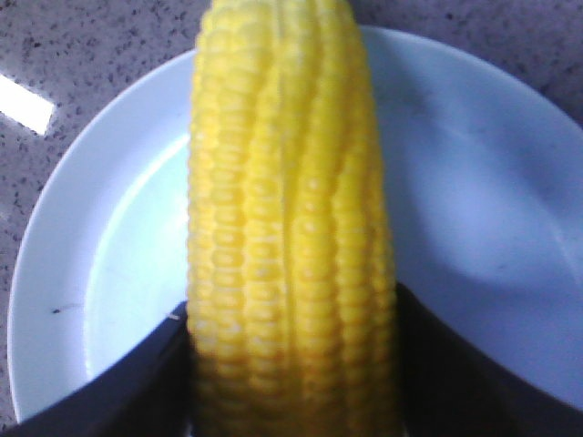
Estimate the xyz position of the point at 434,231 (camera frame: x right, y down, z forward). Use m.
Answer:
(0.042, 0.007, 0.128)

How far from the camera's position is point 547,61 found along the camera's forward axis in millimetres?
124

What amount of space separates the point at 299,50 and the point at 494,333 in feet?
0.307

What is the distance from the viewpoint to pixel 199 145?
91mm

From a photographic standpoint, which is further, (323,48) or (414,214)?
(414,214)

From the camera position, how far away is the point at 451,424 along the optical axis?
2.45 inches

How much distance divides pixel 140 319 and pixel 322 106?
0.333 ft

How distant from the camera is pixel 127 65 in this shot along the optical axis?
155 millimetres

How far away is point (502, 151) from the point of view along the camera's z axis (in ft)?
0.390

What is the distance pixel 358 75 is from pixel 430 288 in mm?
67

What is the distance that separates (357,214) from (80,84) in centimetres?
12.0

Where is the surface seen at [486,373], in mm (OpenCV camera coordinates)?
(31, 26, 71)

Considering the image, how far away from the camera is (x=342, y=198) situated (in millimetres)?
89

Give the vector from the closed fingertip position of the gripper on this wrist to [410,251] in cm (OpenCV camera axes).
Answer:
(3.2, -1.9, 1.3)

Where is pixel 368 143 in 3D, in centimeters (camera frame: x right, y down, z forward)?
(1.7, -1.4, 9.4)

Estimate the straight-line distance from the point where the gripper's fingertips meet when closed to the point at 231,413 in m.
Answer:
0.031

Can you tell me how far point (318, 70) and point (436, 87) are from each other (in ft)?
0.141

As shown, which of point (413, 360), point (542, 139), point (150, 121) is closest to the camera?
point (413, 360)

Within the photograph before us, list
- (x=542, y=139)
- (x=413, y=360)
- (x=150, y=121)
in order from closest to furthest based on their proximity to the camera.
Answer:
(x=413, y=360), (x=542, y=139), (x=150, y=121)

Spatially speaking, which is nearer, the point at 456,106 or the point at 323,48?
the point at 323,48

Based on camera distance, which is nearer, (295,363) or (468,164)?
(295,363)

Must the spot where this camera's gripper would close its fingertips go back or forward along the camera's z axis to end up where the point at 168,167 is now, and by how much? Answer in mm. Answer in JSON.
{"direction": "forward", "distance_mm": 30}

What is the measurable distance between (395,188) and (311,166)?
0.050m

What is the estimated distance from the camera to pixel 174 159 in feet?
0.477

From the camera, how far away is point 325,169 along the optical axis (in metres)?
0.088

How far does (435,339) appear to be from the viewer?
0.278 ft

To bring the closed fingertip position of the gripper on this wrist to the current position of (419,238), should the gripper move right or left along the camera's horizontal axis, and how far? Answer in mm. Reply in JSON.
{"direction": "right", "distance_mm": 35}
